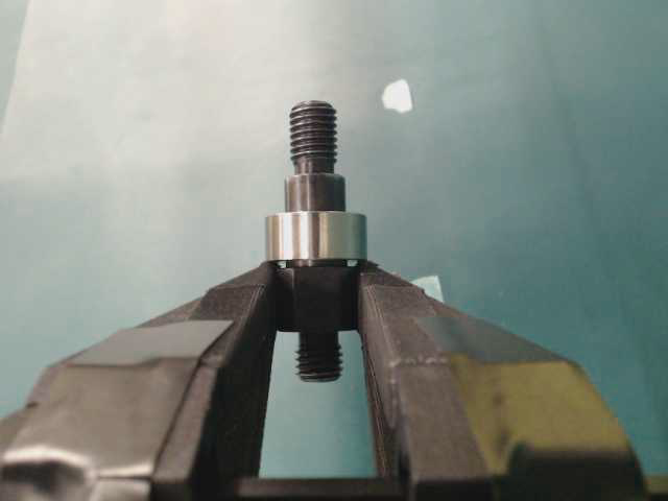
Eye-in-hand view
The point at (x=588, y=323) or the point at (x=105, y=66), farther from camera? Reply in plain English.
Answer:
The farther one is the point at (x=105, y=66).
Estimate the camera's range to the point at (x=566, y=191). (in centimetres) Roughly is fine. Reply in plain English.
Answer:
Estimated at 24 cm.
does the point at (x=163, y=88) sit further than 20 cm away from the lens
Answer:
Yep
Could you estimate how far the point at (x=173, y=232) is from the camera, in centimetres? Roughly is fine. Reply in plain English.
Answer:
Looks like 26 cm.
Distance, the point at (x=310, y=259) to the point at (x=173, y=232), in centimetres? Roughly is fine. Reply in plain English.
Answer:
Approximately 12 cm.
